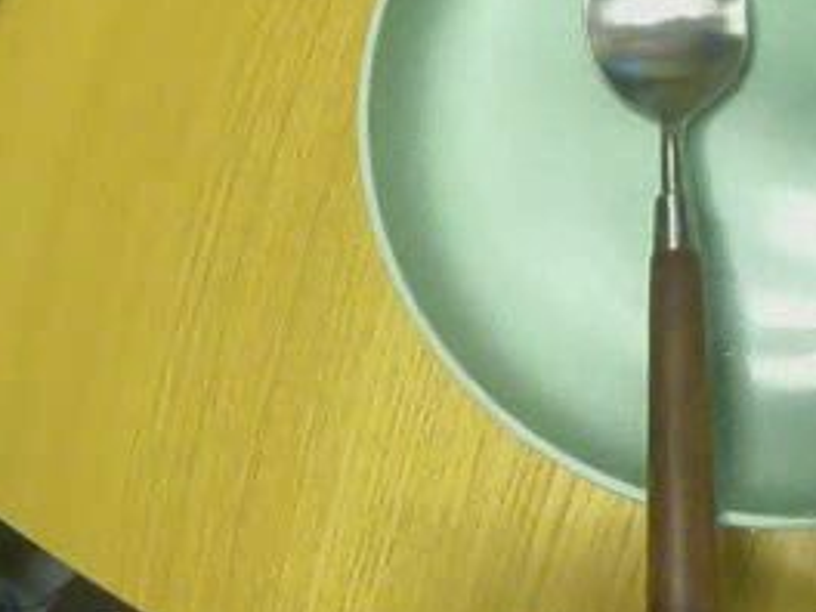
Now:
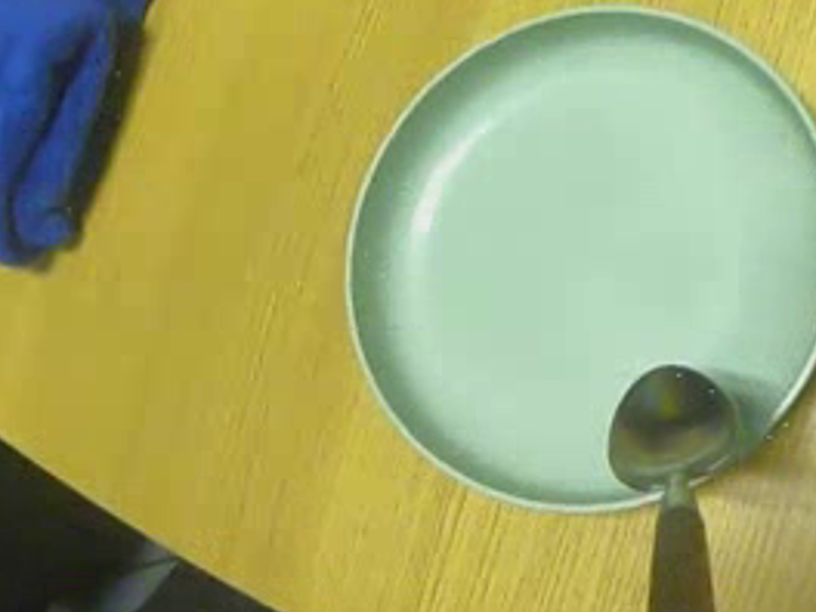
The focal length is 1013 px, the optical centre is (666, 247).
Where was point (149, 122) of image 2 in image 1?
out of view
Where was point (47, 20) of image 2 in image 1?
out of view
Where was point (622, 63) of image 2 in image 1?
out of view
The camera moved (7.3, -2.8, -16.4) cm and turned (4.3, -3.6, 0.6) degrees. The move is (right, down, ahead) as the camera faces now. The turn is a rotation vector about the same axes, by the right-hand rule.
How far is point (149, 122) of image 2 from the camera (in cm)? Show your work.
Same point in image 1: out of view, so can't triangulate
Depth: about 51.2 cm
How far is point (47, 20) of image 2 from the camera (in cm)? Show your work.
Same point in image 1: out of view, so can't triangulate
Depth: about 46.4 cm
